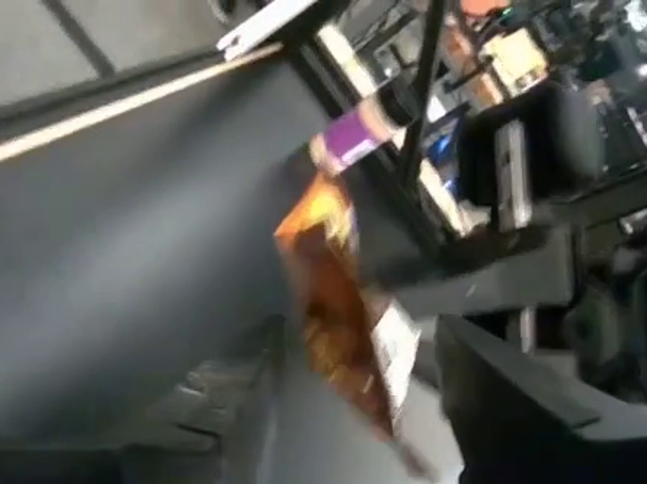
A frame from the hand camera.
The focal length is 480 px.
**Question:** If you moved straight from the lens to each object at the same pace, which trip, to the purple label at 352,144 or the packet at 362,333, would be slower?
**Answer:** The purple label

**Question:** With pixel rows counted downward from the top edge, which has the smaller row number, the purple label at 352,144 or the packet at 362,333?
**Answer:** The purple label

